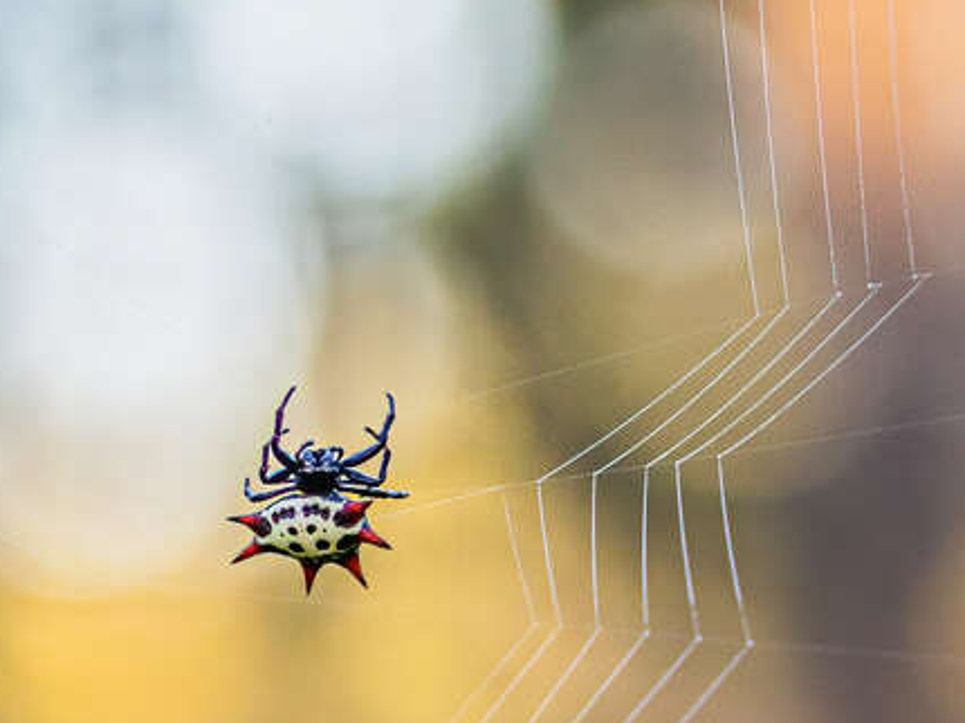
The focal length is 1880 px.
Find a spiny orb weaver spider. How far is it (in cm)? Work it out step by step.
Pixel: (317, 497)
Edge pixels: (236, 564), (391, 398)
Span in pixels = √((391 - 236)² + (564 - 398)²) = 227 px
Real span ≈ 1.6 cm
Distance from the camera = focal length · real span / span in pixels = 1880 · 1.6 / 227 = 13.3 cm
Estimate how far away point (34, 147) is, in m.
0.141
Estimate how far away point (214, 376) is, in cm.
13.9
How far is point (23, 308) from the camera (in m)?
0.141
